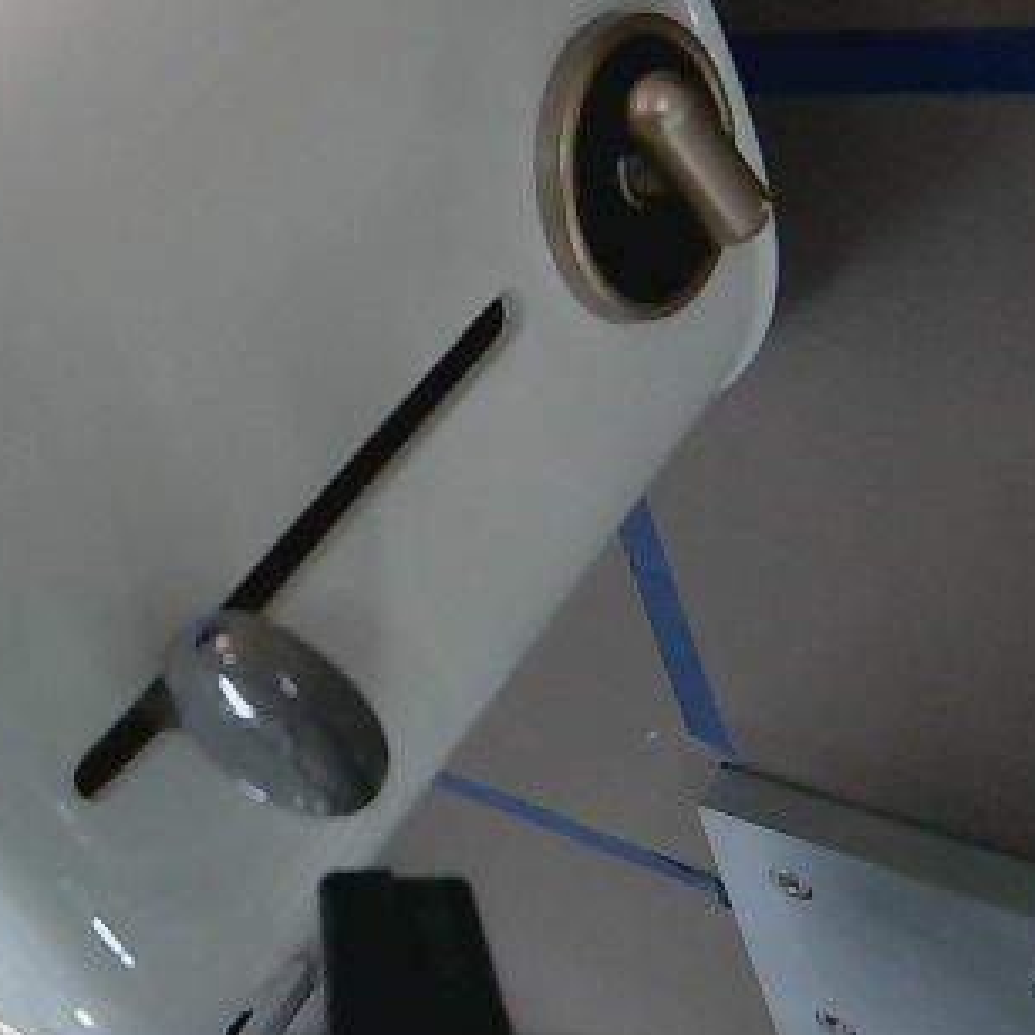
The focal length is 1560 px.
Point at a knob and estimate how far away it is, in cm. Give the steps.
Location: (675, 170)
Endpoints: (588, 29), (688, 301)
Span in pixels = sqrt((688 - 588)**2 + (301 - 29)**2) = 290 px
True span ~ 3.8 cm
Depth = focal length * true span / span in pixels = 1560 * 3.8 / 290 = 20.4 cm
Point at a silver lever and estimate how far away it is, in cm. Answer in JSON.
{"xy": [274, 716], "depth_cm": 14.0}
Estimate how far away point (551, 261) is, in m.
0.190
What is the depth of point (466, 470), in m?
0.184
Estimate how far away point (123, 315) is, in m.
0.156
